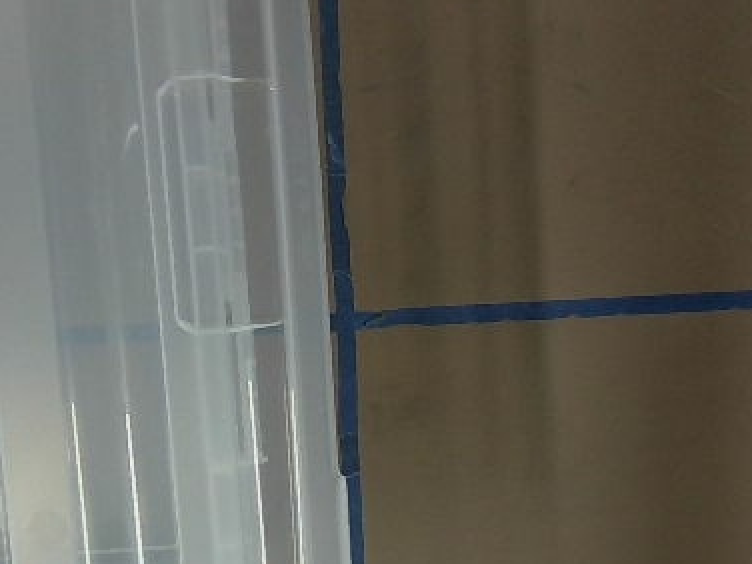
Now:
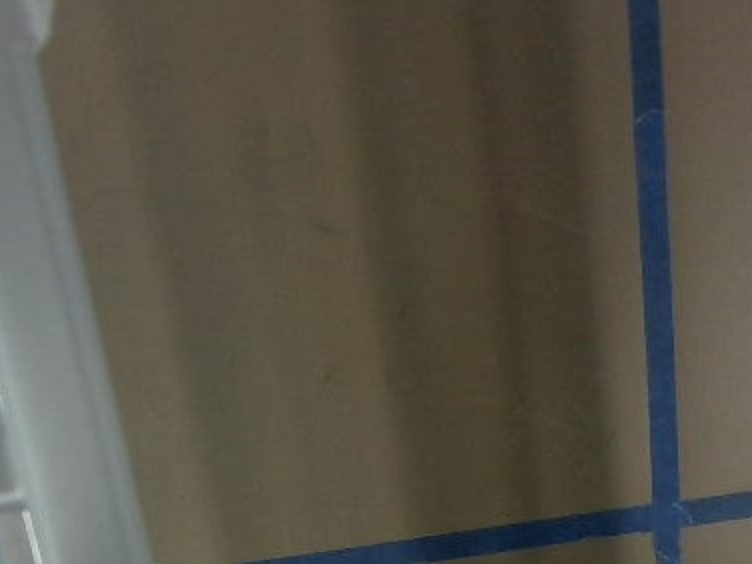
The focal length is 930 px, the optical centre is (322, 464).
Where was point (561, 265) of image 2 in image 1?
[726, 122]
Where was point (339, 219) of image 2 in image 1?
[589, 82]
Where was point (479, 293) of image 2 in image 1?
[673, 136]
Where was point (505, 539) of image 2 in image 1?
[677, 304]
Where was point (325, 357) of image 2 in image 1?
[571, 169]
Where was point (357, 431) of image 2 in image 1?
[587, 220]
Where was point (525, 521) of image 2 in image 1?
[692, 292]
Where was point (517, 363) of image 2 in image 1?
[694, 184]
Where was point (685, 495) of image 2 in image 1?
out of view
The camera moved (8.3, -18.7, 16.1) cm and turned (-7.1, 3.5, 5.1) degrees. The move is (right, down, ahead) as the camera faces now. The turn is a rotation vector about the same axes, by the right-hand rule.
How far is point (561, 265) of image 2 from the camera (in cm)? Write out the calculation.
Same point in image 1: (726, 122)
Lens distortion: small
Corrected for the turn = (726, 122) rotated by (7.1, -3.5, -5.1) degrees = (643, -40)
Disparity in y = -40 - 265 = -305 px
Pixels from centre = -40 - 464 = -504 px
Depth = (focal length * move down - pixels from centre * move ahead) / disparity = (930 * (-18.7) - (-504) * 16.1) / (-305) = (-17391 - (-8114.4)) / (-305) = -9276.6 / (-305) = 30.4 cm
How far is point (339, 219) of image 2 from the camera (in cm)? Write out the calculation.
Same point in image 1: (589, 82)
Lens distortion: small
Corrected for the turn = (589, 82) rotated by (7.1, -3.5, -5.1) degrees = (502, -75)
Disparity in y = -75 - 219 = -294 px
Pixels from centre = -75 - 464 = -539 px
Depth = (focal length * move down - pixels from centre * move ahead) / disparity = (930 * (-18.7) - (-539) * 16.1) / (-294) = (-17391 - (-8677.9)) / (-294) = -8713.1 / (-294) = 29.6 cm
